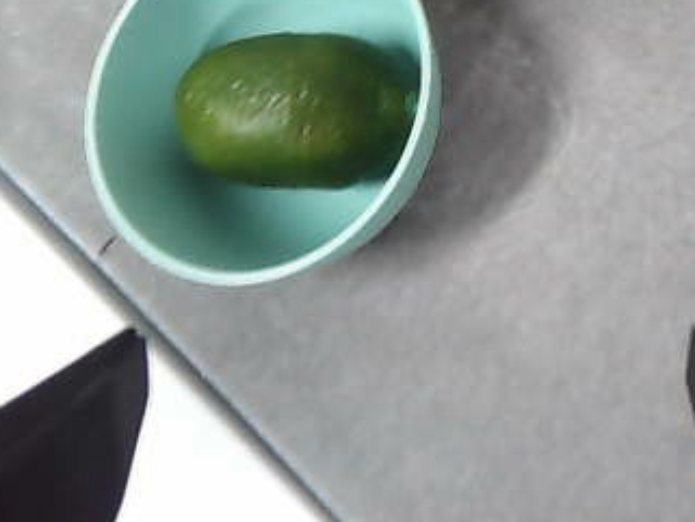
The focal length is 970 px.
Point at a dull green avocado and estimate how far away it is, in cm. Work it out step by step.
Pixel: (282, 109)
Edges: (296, 35), (296, 187)
Span in pixels = 187 - 35 = 152 px
Real span ≈ 4.9 cm
Distance = focal length · real span / span in pixels = 970 · 4.9 / 152 = 31.3 cm
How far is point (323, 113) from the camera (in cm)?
30.1
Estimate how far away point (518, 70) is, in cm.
33.6
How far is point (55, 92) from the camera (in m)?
0.402
